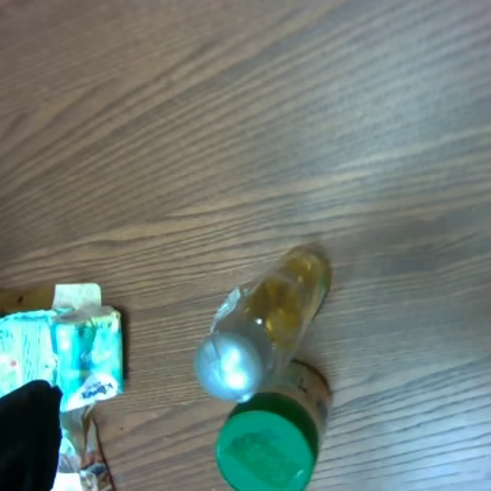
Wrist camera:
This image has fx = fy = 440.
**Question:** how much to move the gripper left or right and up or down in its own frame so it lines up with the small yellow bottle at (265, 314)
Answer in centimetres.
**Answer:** Shift 1.4 cm to the left and 4.9 cm down.

